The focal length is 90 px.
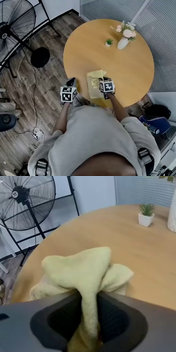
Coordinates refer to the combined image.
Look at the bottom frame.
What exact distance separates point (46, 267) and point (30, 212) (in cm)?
102.8

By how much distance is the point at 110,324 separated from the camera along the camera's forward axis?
0.086m

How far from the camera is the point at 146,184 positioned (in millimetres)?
546

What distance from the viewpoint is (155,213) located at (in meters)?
0.359

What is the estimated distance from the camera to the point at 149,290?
15.2cm

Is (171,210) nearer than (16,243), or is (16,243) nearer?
(171,210)

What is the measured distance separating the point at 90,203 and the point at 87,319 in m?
1.606

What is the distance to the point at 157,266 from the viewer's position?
17.7 cm

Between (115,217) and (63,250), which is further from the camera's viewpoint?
(115,217)

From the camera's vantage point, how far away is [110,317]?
86mm

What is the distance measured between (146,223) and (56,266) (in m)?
0.342

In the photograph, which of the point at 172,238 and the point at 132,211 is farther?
the point at 132,211

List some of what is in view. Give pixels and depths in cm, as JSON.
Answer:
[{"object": "pale yellow soft cloth", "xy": [79, 267], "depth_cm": 12.6}]

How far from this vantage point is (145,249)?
0.219m

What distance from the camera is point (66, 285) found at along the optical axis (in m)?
0.124

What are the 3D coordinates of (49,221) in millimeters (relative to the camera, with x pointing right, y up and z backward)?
(-694, 728, -1381)

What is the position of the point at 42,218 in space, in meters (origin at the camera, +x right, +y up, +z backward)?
(-0.529, 0.498, -0.862)

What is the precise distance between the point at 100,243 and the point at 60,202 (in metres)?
1.376
